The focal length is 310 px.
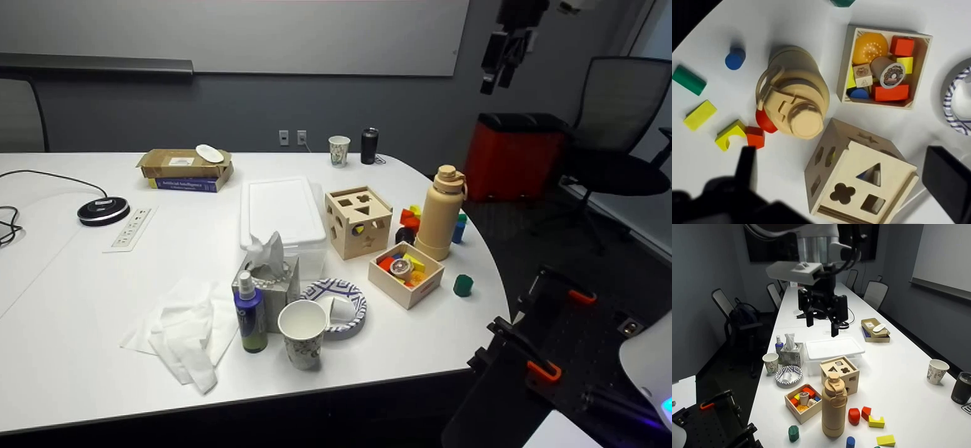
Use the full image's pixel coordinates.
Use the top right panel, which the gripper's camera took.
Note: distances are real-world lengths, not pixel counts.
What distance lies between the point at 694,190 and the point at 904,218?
466mm

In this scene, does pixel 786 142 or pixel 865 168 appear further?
pixel 786 142

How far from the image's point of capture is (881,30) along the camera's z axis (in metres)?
0.536

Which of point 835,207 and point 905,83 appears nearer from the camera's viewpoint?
point 835,207

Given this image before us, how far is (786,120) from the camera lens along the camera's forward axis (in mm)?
371

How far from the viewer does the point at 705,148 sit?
0.629 metres

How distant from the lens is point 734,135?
0.622m

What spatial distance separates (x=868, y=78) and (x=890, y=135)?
15.4cm

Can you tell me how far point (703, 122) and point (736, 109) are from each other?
0.224 feet

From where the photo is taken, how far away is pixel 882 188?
0.554 meters

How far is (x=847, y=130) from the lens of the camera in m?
0.604

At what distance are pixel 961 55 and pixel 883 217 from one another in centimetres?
33.6

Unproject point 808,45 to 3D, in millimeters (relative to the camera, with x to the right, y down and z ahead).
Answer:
(-26, -124, 584)

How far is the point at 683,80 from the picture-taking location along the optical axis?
0.546m

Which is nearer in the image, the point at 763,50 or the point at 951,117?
the point at 763,50

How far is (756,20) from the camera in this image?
55.7 cm

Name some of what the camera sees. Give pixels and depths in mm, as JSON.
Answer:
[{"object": "wooden shape box", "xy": [867, 181], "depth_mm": 556}]

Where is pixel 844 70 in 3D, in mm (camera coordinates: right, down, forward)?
(39, -74, 567)
